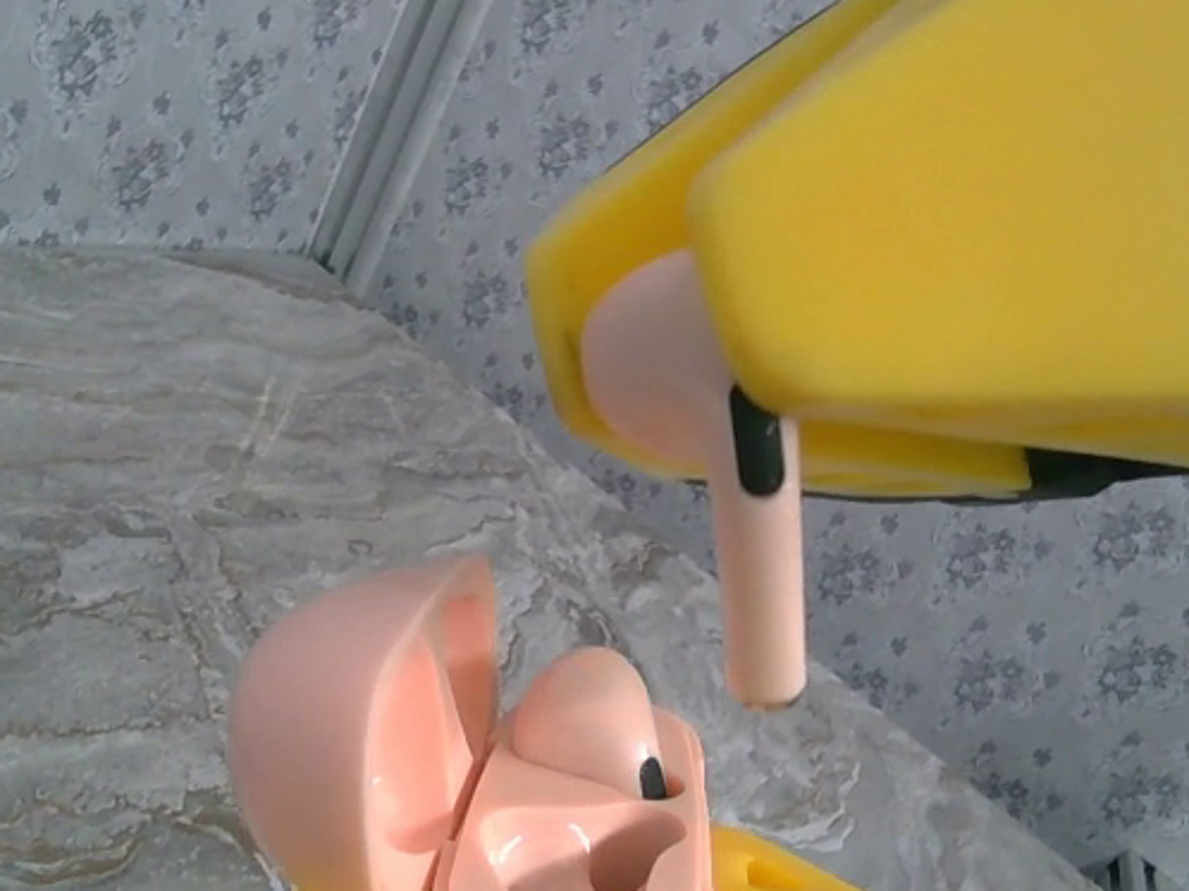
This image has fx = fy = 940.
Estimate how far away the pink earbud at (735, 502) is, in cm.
6.6
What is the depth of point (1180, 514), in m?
0.56
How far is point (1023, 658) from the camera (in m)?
0.62
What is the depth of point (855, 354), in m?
0.06
